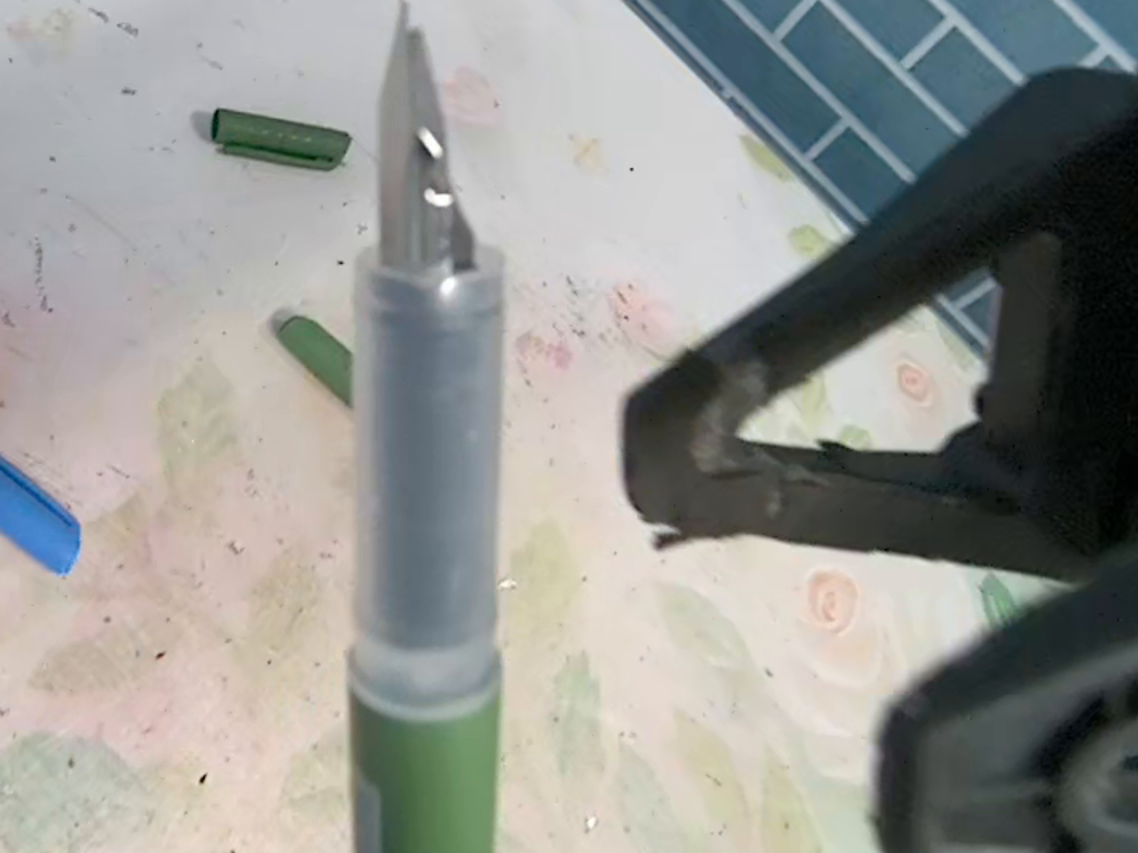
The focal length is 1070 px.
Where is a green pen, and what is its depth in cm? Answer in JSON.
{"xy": [452, 770], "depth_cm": 8.5}
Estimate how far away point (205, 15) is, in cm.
46.8
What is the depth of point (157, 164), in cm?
41.9
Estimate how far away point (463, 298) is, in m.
0.080
